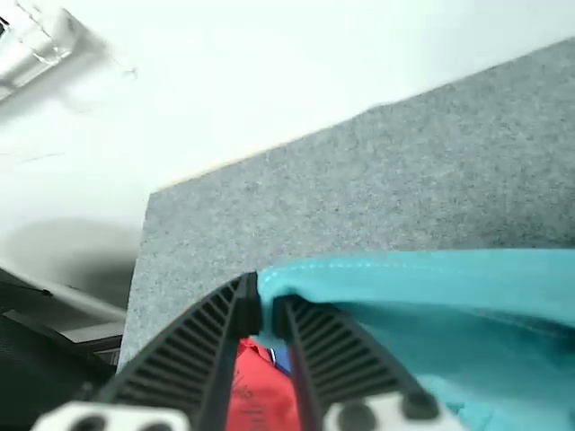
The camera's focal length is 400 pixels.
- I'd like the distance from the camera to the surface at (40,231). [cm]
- I'd estimate 80.1 centimeters.
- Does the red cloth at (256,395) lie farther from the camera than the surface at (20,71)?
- No.
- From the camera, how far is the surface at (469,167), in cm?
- Depth: 40.6 centimeters.
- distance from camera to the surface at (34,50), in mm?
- The surface at (34,50) sits about 435 millimeters away.
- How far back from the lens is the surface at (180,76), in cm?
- Somewhere near 49.1 centimeters.
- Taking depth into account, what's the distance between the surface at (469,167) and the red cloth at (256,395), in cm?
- Approximately 29.6 centimeters.
